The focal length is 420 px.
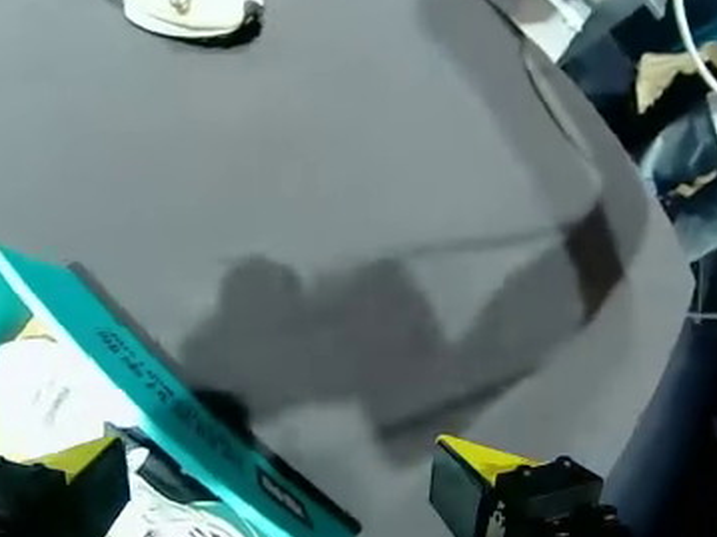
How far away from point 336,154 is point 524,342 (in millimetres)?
278

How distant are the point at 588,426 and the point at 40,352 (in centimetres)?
58.9

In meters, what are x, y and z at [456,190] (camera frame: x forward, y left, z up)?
(0.430, -0.103, 0.081)

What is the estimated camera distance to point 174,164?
353 millimetres

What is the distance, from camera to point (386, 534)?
1.200ft

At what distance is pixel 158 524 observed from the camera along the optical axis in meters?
0.22

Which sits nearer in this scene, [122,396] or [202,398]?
[122,396]

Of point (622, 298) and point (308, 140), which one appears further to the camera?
point (622, 298)

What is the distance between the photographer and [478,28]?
478mm

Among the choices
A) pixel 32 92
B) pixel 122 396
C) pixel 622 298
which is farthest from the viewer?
pixel 622 298

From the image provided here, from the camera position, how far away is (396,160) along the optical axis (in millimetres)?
415

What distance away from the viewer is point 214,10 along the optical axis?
331 mm

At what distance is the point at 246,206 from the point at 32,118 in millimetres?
251

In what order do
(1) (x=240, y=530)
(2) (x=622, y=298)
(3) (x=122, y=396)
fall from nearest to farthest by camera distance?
(3) (x=122, y=396) → (1) (x=240, y=530) → (2) (x=622, y=298)

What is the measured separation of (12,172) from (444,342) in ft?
1.52

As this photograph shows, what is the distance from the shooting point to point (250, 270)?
361 millimetres

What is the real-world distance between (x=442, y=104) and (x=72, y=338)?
417 mm

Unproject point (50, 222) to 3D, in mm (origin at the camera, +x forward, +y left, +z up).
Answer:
(312, 279, 47)

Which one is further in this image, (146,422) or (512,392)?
(512,392)

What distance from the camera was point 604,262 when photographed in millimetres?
486

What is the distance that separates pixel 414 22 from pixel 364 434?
462 millimetres

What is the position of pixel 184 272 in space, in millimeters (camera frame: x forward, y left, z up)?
(344, 149, -2)

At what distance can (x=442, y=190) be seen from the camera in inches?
16.75
